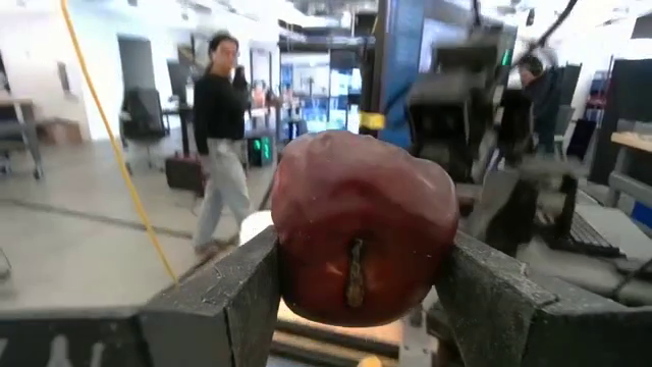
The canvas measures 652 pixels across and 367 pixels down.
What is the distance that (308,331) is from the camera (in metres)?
0.599

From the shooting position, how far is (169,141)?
4544 mm

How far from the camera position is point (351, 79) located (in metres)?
5.319

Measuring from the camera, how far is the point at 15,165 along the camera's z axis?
4.077 m

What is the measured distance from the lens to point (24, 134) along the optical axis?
3861mm

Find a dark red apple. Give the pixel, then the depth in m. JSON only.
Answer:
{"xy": [362, 205], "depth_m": 0.085}

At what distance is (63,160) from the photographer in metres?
4.717

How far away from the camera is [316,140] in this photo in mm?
99

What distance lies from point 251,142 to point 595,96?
459.4 centimetres

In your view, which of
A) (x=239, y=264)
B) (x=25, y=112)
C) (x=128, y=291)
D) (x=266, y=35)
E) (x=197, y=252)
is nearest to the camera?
(x=239, y=264)

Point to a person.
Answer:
(219, 134)

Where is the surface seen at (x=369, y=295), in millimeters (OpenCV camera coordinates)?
(11, 30, 91)

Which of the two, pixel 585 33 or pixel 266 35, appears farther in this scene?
pixel 266 35

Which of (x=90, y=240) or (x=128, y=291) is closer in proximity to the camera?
(x=128, y=291)

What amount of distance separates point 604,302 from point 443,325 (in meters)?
0.471

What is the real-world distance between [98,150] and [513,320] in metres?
6.354

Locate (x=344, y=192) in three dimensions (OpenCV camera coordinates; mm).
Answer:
(4, 1, 86)

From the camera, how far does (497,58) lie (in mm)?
276

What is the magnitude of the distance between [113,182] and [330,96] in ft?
10.793
